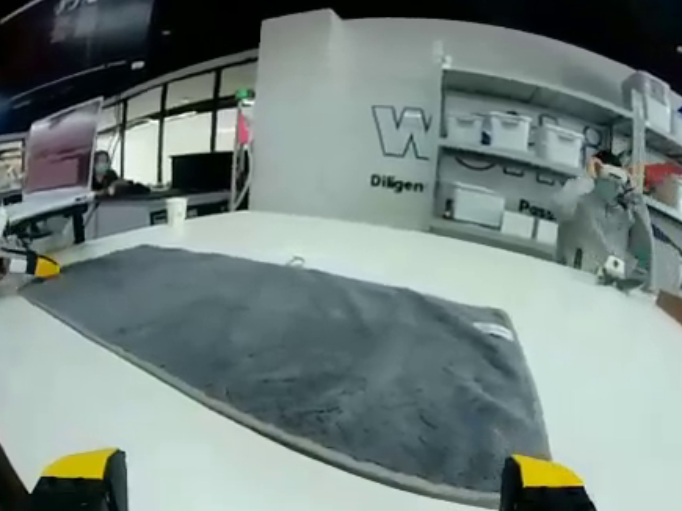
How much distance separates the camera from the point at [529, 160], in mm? 1845 millimeters.
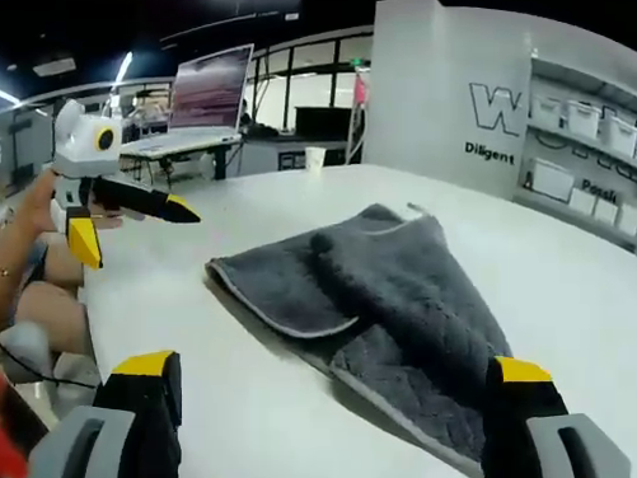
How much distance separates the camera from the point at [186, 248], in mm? 349 millimeters.
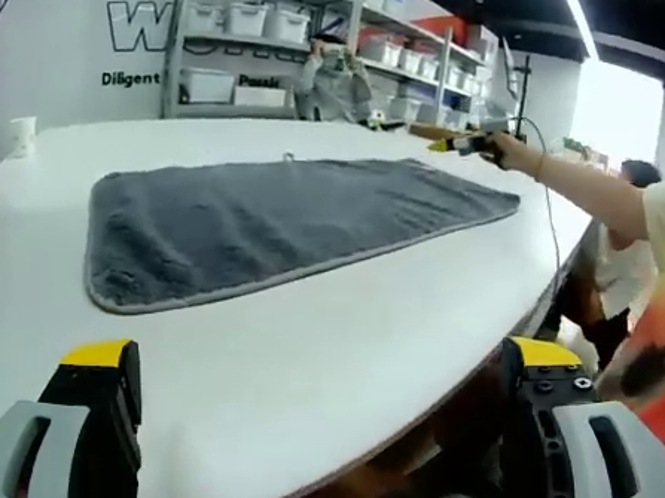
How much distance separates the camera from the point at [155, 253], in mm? 236 millimeters.
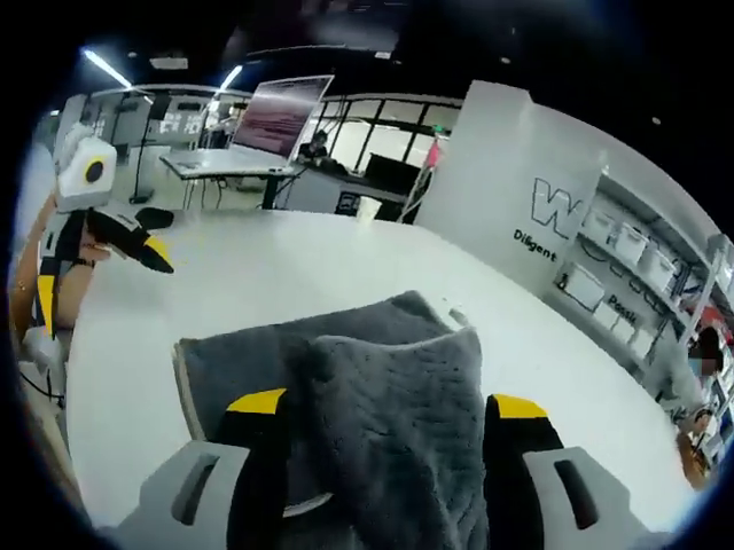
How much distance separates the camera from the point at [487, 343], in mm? 382 millimeters.
